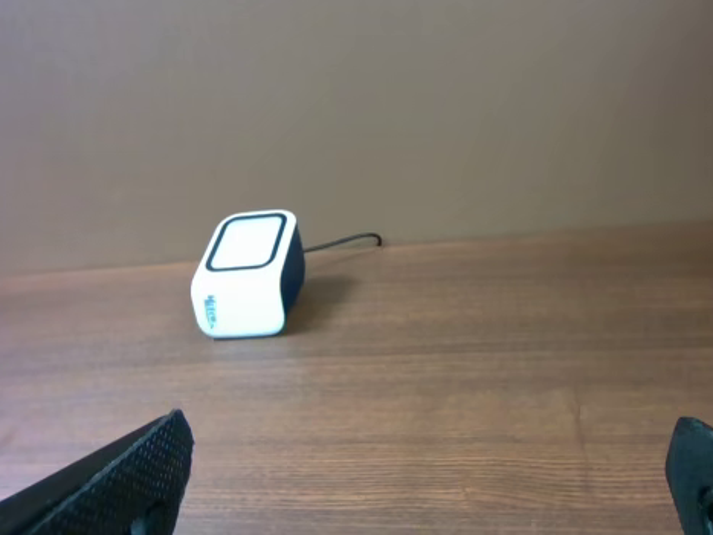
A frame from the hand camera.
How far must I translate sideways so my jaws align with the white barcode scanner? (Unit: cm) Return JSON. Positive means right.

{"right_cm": -17.3}

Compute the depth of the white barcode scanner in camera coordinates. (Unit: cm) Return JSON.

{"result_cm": 46.5}

